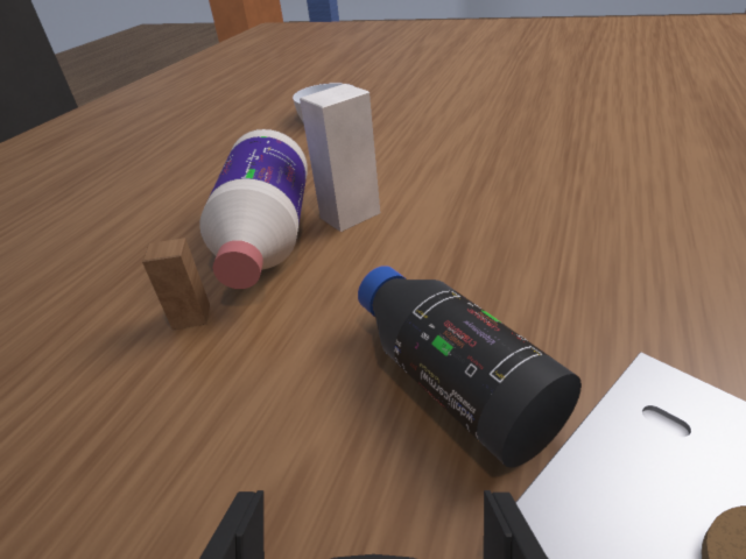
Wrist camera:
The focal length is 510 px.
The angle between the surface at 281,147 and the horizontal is 36 degrees.
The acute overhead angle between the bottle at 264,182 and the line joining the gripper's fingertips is 88 degrees.
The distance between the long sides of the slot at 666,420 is 1 cm.
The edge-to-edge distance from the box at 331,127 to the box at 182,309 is 12 cm.
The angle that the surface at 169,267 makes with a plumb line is 0 degrees.
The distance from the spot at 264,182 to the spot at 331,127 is 6 cm.
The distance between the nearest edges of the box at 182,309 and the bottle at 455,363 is 11 cm.
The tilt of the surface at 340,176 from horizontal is 90 degrees.
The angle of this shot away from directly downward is 53 degrees.
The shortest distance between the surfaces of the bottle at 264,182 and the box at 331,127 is 1 cm.
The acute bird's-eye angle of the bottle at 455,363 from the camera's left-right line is 55 degrees.
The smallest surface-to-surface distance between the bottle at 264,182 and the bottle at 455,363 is 7 cm.
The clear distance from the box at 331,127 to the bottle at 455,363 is 11 cm.
